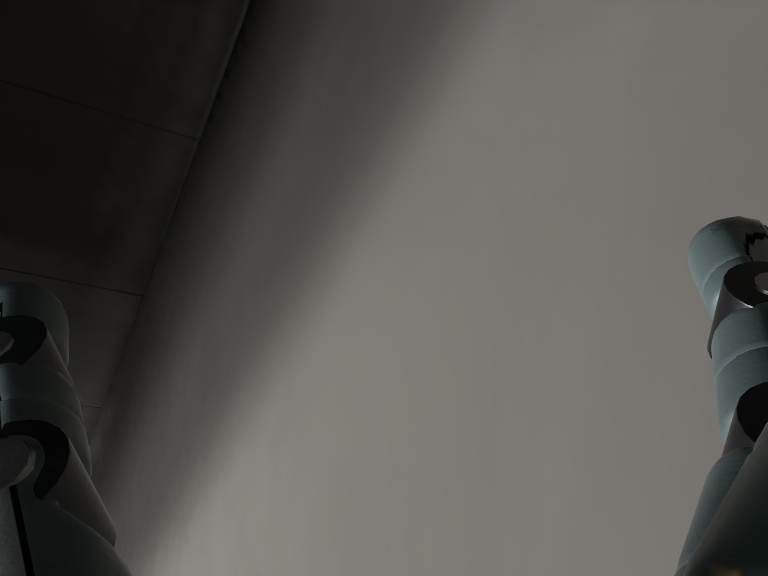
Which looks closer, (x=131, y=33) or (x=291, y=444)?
(x=291, y=444)

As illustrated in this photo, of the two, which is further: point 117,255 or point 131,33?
point 117,255

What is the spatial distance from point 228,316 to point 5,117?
623 millimetres

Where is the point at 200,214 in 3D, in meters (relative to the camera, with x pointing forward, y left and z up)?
(1.008, 0.273, 0.109)

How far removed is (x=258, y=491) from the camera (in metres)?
0.53

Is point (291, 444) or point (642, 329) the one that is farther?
point (291, 444)

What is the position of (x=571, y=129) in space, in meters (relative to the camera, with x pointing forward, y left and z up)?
(0.284, -0.079, 0.066)

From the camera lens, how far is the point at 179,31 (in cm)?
102.3

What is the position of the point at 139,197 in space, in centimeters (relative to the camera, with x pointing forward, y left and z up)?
(122.0, 44.0, 16.3)

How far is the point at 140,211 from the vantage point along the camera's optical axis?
1242 millimetres

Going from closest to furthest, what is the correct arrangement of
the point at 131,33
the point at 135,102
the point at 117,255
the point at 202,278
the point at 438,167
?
1. the point at 438,167
2. the point at 202,278
3. the point at 131,33
4. the point at 135,102
5. the point at 117,255

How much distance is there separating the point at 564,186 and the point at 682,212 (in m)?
0.06

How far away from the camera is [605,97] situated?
26.9cm

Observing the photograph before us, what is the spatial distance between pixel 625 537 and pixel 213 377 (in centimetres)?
58.0

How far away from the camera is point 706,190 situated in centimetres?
21.8

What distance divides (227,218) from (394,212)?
0.47 m

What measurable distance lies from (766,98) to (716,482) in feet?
0.56

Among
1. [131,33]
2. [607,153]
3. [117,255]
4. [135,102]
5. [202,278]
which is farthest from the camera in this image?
[117,255]

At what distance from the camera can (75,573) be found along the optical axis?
0.229 feet

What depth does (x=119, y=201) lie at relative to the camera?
1219 mm

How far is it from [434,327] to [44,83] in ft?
3.10

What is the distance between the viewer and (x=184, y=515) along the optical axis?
2.368 feet

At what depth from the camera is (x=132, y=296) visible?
1.39 meters
